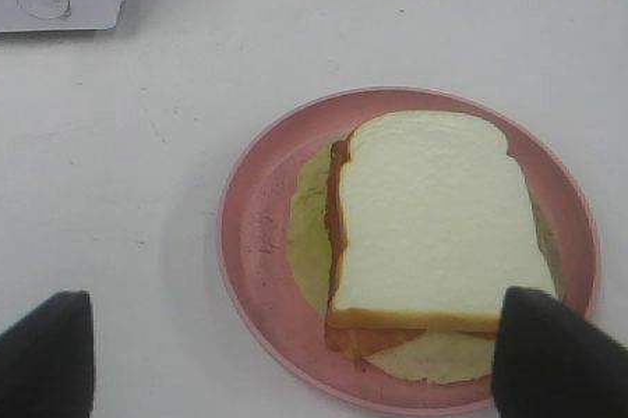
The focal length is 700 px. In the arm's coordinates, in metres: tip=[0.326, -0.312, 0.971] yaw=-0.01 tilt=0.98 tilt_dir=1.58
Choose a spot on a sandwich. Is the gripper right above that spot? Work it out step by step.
Sandwich: pixel (434, 223)
Going straight down, the gripper lands: below the picture
Offset right in the picture ~ 0.075 m
Offset up in the picture ~ 0.138 m
Picture right, in the arm's axes = (cos(yaw), sin(yaw)) = (cos(-0.01), sin(-0.01)) = (1.000, -0.010)
Picture up, in the arm's axes = (-sin(yaw), cos(yaw)) = (0.010, 1.000)
Move = offset right * picture right + offset up * picture up = 0.075 * (1.000, -0.010) + 0.138 * (0.010, 1.000) = (0.076, 0.137) m
Target = tip + move = (0.326, -0.312) + (0.076, 0.137) = (0.402, -0.175) m
Length of the move = sqrt(0.076**2 + 0.137**2) = 0.157 m
Lined up (within 0.02 m)? 0.157 >= 0.02, so no
